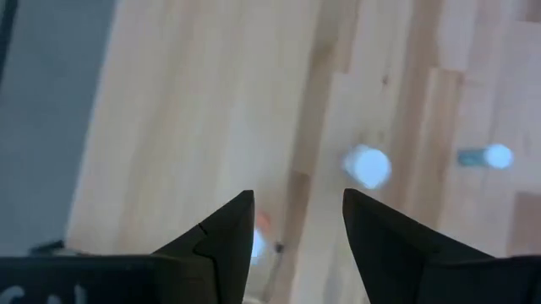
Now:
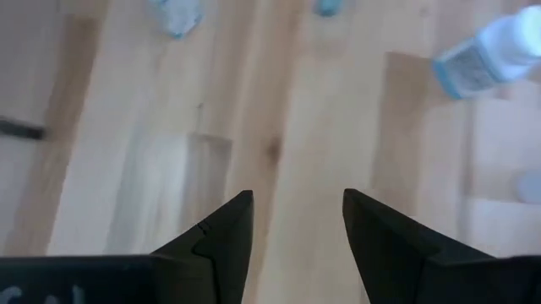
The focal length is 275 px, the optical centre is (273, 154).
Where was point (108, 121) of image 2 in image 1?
[318, 241]
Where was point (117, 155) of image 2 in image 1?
[324, 263]
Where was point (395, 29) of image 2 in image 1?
[524, 173]
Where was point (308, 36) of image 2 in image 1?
[453, 182]
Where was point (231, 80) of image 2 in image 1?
hidden
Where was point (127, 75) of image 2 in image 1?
[328, 211]
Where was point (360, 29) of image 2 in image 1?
[494, 175]
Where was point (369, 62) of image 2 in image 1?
[501, 200]
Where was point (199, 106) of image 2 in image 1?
hidden
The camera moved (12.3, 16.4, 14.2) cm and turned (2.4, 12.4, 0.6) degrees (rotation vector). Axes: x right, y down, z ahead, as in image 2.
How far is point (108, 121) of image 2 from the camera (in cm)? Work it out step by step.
Same point in image 1: (318, 241)
Lens distortion: small
Without the rotation = (318, 241) rotated by (-2.4, -12.4, -0.6) degrees = (259, 253)
Shift in x = 259 - 108 = 151 px
Pixels from centre = 259 - 273 = -14 px
Depth = (focal length × move right - pixels from centre × move ahead) / shift = (275 × 12.3 - (-14) × 14.2) / 151 = (3382.5 - (-198.8)) / 151 = 3581.3 / 151 = 23.7 cm
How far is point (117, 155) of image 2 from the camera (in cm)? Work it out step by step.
Same point in image 1: (324, 263)
Lens distortion: small
Without the rotation = (324, 263) rotated by (-2.4, -12.4, -0.6) degrees = (265, 274)
Shift in x = 265 - 117 = 148 px
Pixels from centre = 265 - 273 = -8 px
Depth = (focal length × move right - pixels from centre × move ahead) / shift = (275 × 12.3 - (-8) × 14.2) / 148 = (3382.5 - (-113.6)) / 148 = 3496.1 / 148 = 23.6 cm
